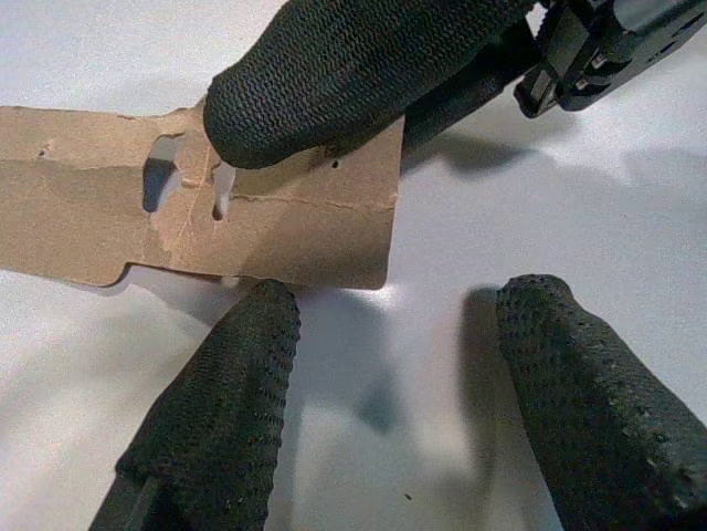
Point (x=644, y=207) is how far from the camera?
127 mm

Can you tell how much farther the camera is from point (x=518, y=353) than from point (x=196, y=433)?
32 mm

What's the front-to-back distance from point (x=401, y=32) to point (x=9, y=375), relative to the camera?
43 mm

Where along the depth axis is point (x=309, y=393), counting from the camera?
106 mm

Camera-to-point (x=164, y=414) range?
63 mm

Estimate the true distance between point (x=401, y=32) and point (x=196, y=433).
67 mm

